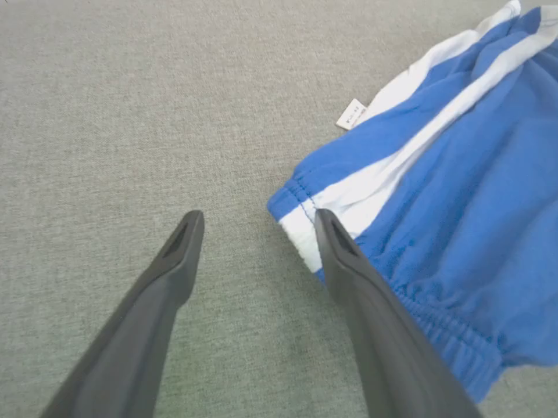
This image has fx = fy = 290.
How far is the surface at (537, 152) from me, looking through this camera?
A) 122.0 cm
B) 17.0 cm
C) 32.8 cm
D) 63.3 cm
B
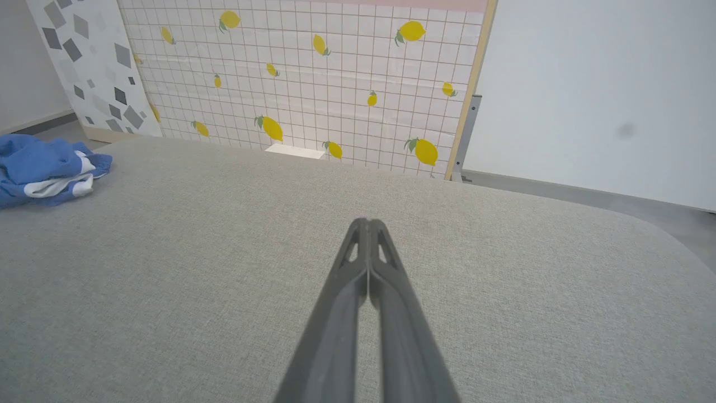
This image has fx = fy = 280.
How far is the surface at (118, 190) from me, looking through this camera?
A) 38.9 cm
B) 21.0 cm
A
